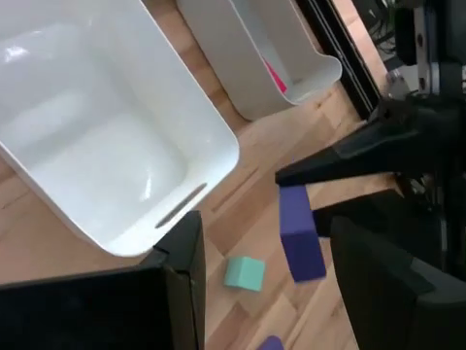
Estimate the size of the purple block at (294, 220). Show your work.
True span: about 5.9 cm
Endpoints: (287, 188), (309, 280)
Span in the image = sqrt((309 - 287)^2 + (280 - 188)^2) = 95 px
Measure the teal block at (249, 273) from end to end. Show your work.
True span: about 3.9 cm
Endpoints: (227, 269), (263, 276)
Span in the image = sqrt((263 - 227)^2 + (276 - 269)^2) = 37 px
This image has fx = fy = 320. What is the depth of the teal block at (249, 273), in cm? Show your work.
Distance = focal length * true span / span in the image = 320 * 3.9 / 37 = 33.7 cm
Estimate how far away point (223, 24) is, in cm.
33.0
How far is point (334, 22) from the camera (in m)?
0.55
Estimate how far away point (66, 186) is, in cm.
25.9
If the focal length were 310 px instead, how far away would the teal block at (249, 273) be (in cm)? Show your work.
Distance = focal length * true span / span in the image = 310 * 3.9 / 37 = 32.7 cm
